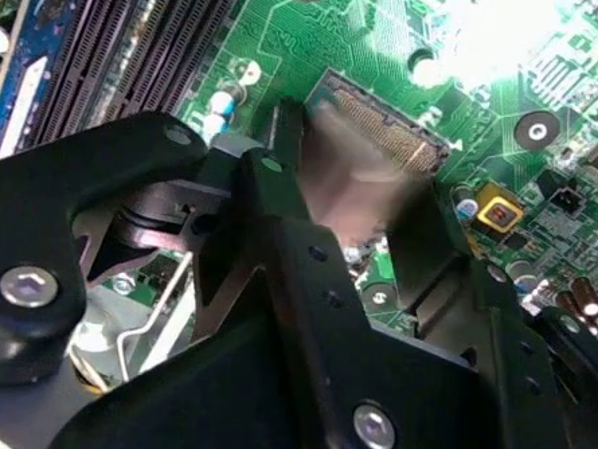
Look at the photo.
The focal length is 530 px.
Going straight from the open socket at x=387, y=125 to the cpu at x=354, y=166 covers 0.6 inches.
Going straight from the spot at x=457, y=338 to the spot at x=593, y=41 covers 3.3 inches.
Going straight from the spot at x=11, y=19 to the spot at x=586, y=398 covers 6.1 inches.
